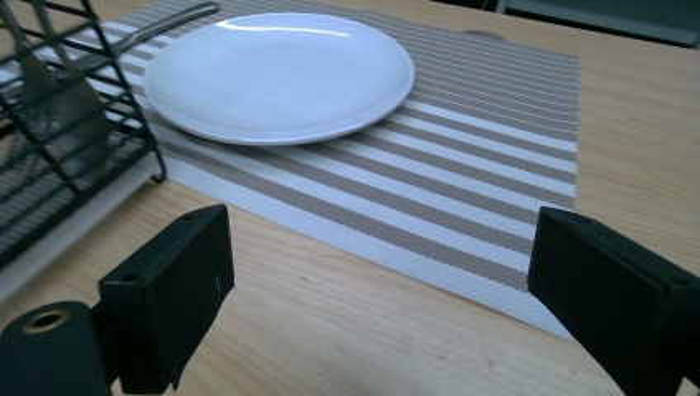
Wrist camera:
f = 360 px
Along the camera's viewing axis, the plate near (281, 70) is 11.6 inches out.
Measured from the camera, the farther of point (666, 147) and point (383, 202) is point (666, 147).
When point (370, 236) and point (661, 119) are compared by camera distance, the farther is point (661, 119).
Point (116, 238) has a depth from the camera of 7.3 inches.
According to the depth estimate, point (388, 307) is 6.5 inches from the camera.
